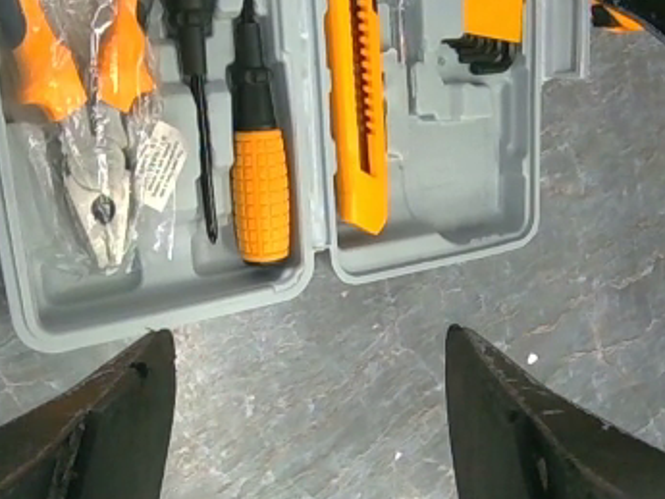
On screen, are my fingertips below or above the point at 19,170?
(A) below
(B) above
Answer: A
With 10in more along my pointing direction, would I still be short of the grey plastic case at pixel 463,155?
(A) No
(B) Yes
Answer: A
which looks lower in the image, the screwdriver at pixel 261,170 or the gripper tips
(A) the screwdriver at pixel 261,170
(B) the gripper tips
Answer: B
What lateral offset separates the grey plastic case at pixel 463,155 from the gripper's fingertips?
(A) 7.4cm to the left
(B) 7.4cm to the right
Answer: B
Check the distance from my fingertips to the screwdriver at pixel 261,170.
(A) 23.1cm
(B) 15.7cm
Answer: B
